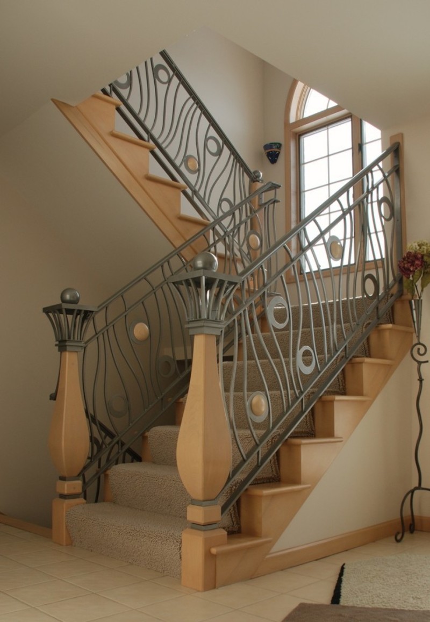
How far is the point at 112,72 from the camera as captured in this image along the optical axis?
3.74 metres

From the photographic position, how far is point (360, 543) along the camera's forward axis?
10.9 feet

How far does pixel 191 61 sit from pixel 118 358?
11.1 ft

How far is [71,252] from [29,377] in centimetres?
109

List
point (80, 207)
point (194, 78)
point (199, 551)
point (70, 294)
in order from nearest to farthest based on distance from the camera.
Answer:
1. point (199, 551)
2. point (70, 294)
3. point (80, 207)
4. point (194, 78)

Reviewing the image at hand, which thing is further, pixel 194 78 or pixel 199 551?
pixel 194 78

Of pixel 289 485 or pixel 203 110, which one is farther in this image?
pixel 203 110

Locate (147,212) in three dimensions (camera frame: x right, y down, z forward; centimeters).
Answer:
(-47, -69, 434)

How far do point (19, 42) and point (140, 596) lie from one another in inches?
114

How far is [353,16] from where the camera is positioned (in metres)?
3.02

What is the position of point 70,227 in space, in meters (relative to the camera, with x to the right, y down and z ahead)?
(-1.15, -0.67, 4.93)

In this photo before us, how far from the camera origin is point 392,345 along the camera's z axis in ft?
12.2

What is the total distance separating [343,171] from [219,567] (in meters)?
4.93

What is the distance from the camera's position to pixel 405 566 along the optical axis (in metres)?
2.84

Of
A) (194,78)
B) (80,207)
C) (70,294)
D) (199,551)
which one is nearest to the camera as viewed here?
(199,551)

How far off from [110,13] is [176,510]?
2.52m

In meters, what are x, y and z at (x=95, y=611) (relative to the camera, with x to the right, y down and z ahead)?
(-0.44, 1.09, 2.25)

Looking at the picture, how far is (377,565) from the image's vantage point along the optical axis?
9.37 feet

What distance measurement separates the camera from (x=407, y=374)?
384cm

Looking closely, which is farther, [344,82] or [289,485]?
[344,82]

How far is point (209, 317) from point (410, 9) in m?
1.79

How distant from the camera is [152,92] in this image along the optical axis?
605 cm

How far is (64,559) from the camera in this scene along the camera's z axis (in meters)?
2.99
